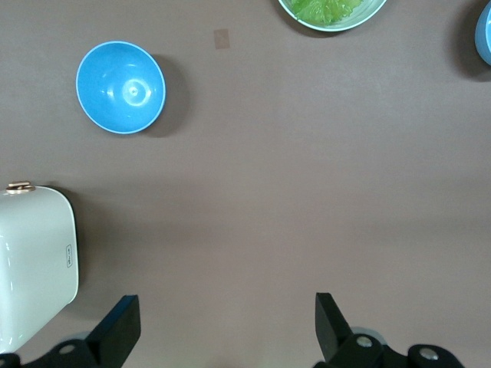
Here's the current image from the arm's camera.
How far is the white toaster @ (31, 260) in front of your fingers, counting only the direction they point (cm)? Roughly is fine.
26 cm
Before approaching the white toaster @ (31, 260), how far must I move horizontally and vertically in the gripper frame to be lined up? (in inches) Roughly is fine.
Left: 12 in, then down: 3 in
